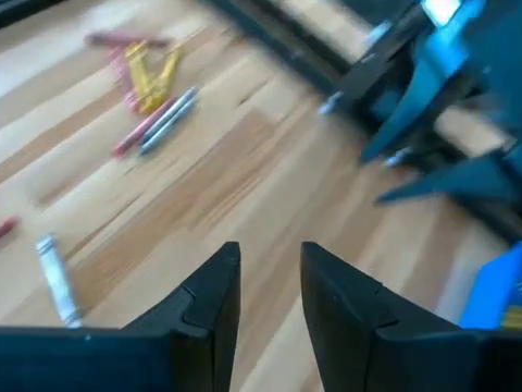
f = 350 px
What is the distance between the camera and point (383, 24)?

57.7 cm.

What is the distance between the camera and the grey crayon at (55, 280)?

26.7 cm.

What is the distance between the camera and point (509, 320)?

39.9 cm.

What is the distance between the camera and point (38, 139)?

31.5 cm.

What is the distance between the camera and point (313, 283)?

8.8 cm.

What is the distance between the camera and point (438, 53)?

17.6 cm.

